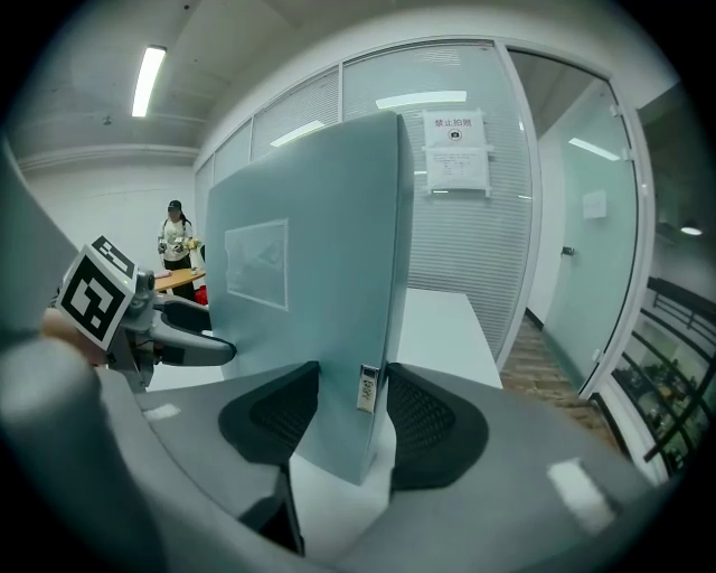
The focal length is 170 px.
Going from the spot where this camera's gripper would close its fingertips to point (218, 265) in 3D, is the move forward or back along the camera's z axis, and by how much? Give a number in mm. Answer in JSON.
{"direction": "forward", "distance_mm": 20}

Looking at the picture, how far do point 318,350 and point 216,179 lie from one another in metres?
2.88

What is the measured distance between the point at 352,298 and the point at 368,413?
0.07 metres

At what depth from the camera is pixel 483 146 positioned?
57.9 cm

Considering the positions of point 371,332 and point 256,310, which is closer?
point 371,332

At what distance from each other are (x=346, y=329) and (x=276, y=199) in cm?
8.9

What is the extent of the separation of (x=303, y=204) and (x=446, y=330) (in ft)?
1.52

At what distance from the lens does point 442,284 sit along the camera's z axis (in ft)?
2.90

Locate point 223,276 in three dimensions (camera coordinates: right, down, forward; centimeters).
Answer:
(-11.5, -0.5, 12.5)

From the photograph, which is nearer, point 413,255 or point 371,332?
point 371,332

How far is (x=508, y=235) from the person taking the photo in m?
0.66

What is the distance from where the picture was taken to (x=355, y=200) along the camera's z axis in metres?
0.07

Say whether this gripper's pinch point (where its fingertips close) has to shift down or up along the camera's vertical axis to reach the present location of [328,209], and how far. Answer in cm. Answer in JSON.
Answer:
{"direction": "up", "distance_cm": 9.0}

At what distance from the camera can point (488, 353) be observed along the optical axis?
1.012 feet

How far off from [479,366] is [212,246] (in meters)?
0.46

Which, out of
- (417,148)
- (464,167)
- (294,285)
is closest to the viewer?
(294,285)

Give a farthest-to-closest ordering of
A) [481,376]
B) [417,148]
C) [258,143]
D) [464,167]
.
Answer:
[258,143] → [417,148] → [464,167] → [481,376]

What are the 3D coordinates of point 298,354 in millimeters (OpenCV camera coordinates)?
(-38, 46, 102)

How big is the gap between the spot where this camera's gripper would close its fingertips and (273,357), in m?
0.05

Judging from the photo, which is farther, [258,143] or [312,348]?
[258,143]

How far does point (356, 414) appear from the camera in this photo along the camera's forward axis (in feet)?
0.31

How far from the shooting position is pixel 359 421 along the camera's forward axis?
94 mm

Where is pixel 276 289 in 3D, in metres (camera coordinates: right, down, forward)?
(-0.050, 0.004, 0.102)

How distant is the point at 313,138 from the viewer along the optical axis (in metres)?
0.08

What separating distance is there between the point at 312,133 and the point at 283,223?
5.6 cm

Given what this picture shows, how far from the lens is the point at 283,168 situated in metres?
0.09

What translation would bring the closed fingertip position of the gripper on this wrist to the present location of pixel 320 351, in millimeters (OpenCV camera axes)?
(-14, -12, -10)
